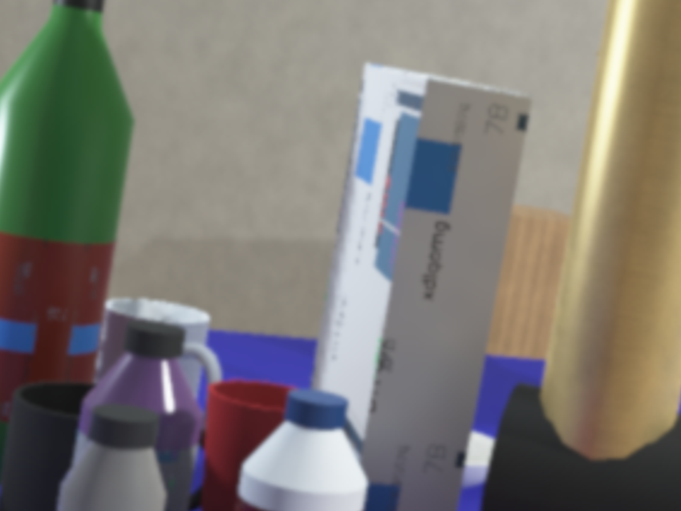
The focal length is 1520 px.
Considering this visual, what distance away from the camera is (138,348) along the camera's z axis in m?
0.80

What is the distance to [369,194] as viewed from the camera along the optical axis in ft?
2.95

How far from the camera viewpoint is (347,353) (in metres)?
0.89

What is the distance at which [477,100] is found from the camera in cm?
79.6

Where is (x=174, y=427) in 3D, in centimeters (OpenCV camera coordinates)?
(-8.3, 8.7, 79.5)

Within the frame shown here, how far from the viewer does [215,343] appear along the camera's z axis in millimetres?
1519

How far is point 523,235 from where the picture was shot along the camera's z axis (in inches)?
108.79

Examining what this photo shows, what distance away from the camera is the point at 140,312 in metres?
1.11

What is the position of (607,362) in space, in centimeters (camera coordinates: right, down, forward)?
(13.2, 5.3, 74.4)

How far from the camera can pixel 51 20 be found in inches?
38.49

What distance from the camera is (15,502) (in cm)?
88.0
